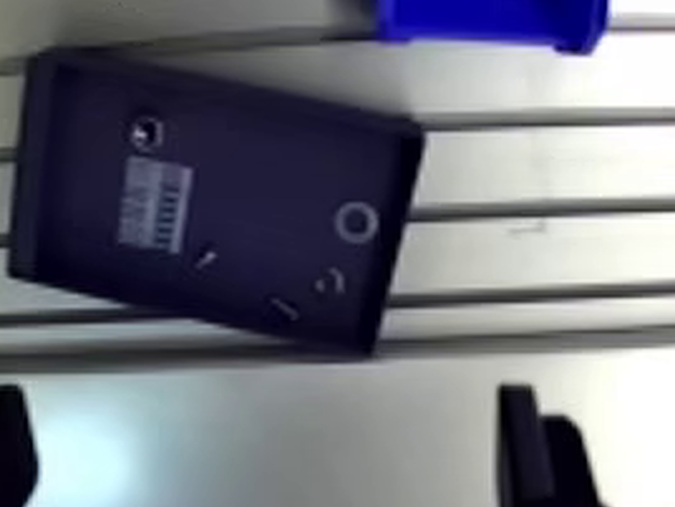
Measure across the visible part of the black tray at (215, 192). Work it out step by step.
Real size ≈ 20.8 cm
Edge pixels: (19, 159), (399, 239)
Size in the image = √((399 - 19)² + (239 - 159)²) = 388 px
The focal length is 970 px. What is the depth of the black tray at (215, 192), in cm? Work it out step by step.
Distance from the camera = focal length × real size / size in the image = 970 × 20.8 / 388 = 52.0 cm
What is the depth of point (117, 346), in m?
0.548
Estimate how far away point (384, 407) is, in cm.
55.4
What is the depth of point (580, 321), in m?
0.548
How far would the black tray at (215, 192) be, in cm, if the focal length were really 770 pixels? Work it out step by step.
Distance from the camera = focal length × real size / size in the image = 770 × 20.8 / 388 = 41.3 cm
